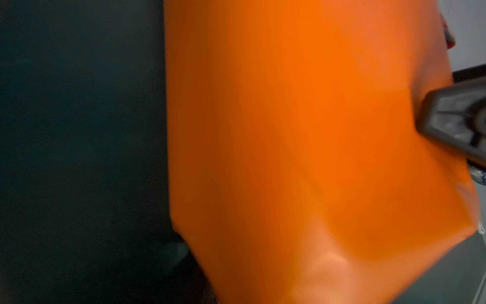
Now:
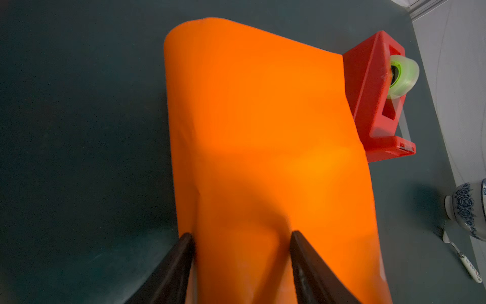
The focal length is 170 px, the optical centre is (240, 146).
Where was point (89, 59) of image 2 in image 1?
out of view
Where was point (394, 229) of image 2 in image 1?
hidden
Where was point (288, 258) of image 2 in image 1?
moved
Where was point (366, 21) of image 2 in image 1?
out of view
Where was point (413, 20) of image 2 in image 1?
out of view
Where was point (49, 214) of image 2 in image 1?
out of view
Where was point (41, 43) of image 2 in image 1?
out of view
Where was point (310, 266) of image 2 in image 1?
on the gripper
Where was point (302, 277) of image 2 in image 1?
on the gripper
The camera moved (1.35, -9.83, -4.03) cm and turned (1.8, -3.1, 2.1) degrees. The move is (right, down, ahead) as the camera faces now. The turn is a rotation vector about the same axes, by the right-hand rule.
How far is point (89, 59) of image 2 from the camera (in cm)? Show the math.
Same point in image 1: out of view, so can't triangulate
Estimated depth ≈ 13.3 cm
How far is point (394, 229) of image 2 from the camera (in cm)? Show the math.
Same point in image 1: hidden, so can't triangulate
Estimated depth ≈ 27.2 cm
